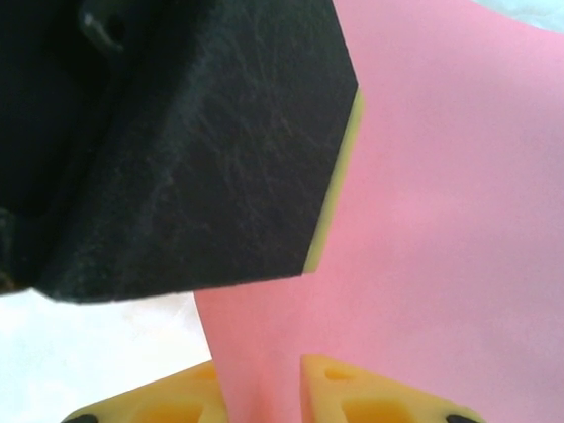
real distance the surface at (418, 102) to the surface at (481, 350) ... 10.1 cm.
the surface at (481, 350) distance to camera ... 14.6 cm.
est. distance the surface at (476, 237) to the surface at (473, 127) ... 4.4 cm.
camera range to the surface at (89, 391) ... 15.9 cm.
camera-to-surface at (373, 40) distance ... 17.4 cm.
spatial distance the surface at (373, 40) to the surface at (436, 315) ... 11.7 cm.
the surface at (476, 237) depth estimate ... 15.4 cm.
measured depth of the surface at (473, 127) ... 16.1 cm.
